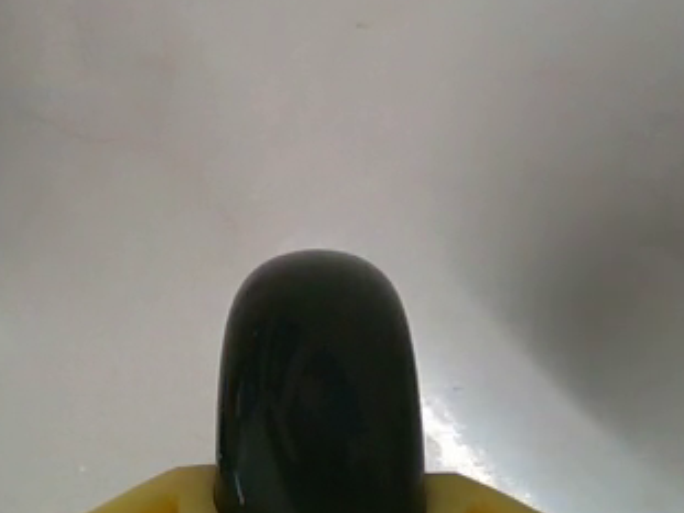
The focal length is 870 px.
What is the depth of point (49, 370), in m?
0.218
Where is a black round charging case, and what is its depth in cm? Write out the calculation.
Location: (317, 366)
Endpoints: (216, 484), (423, 484)
Size in pixels = 423 - 216 = 207 px
True size ~ 1.9 cm
Distance from the camera = focal length * true size / size in pixels = 870 * 1.9 / 207 = 8.0 cm
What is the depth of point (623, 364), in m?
0.127
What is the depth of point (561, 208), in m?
0.132
